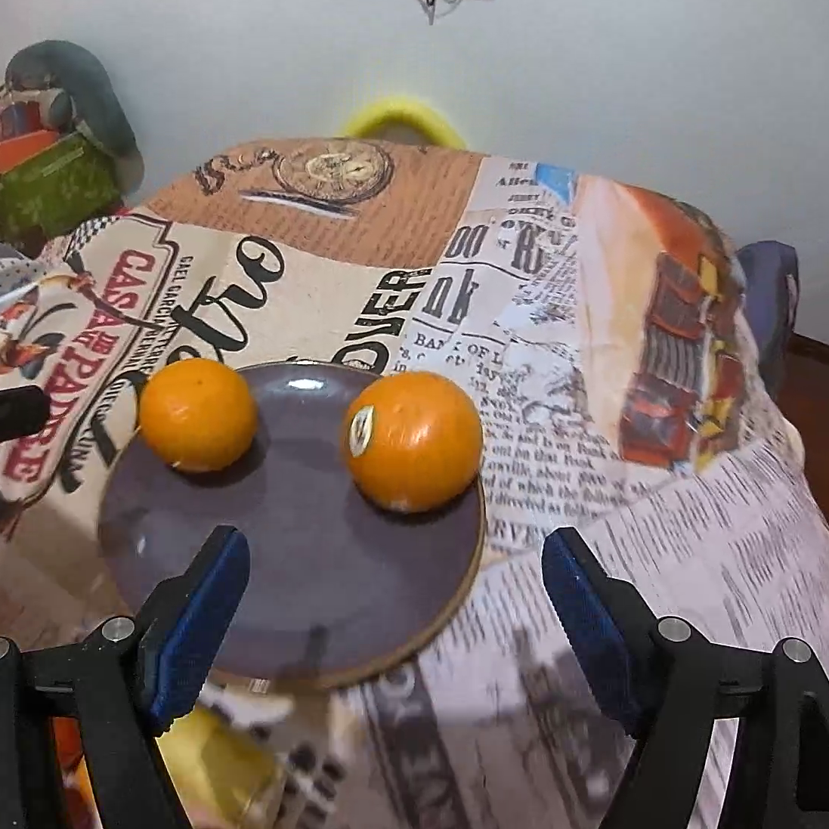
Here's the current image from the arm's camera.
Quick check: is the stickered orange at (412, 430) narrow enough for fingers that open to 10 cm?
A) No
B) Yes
B)
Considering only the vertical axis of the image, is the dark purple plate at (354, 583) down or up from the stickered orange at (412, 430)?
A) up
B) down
B)
